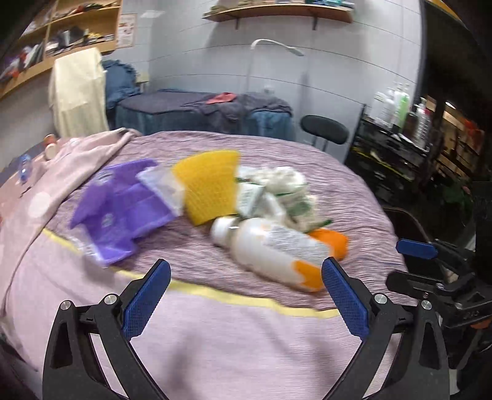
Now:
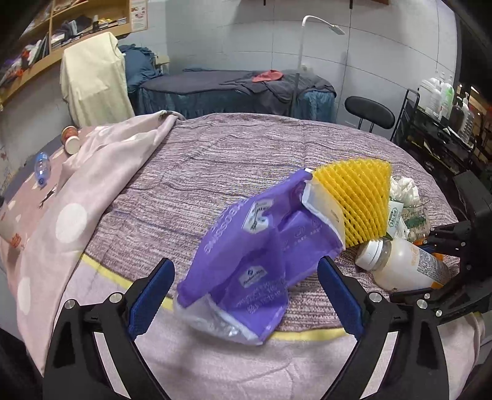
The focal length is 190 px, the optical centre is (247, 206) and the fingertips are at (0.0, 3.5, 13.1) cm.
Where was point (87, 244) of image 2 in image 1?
[47, 222]
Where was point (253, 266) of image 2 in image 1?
[108, 213]
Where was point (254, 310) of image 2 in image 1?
[110, 246]
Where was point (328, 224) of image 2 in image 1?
[158, 193]
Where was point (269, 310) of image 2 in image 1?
[118, 249]
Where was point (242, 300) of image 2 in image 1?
[103, 237]
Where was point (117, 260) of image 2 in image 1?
[62, 228]
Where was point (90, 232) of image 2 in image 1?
[51, 213]
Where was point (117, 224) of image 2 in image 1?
[68, 208]
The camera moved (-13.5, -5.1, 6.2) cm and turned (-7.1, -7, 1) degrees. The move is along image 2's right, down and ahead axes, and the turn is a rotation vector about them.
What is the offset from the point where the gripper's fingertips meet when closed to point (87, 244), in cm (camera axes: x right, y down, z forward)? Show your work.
In image 1: (47, 222)
Lens distortion: large, but it has little effect on this depth
Corrected for the turn = (47, 222) rotated by (7.1, 7, -1) degrees = (91, 201)
Disparity in y = 201 - 244 = -43 px
Pixels from centre = 201 - 206 = -5 px
Depth = (focal length * move down - pixels from centre * move ahead) / disparity = (190 * (-5.1) - (-5) * 6.2) / (-43) = (-969 - (-31)) / (-43) = -938 / (-43) = 21.8 cm
Right of the camera ≈ -25.6 cm
Down from the camera ≈ 6.1 cm
From the fingertips = (right, down, depth) - fingertips = (-25.6, 6.1, 21.8) - (0.0, 3.5, 13.1) = (-25.6, 2.6, 8.7) cm
Would closing now pinch that exact spot? no
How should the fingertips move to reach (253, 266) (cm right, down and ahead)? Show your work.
In image 1: (108, 213)
Lens distortion: too large to triangulate
Depth by eye ≈ 12.0 cm
Right of the camera ≈ 0.4 cm
Down from the camera ≈ 4.0 cm
From the fingertips = (right, down, depth) - fingertips = (0.4, 4.0, 12.0) - (0.0, 3.5, 13.1) = (0.4, 0.5, -1.1) cm
Would closing now pinch that exact spot? yes
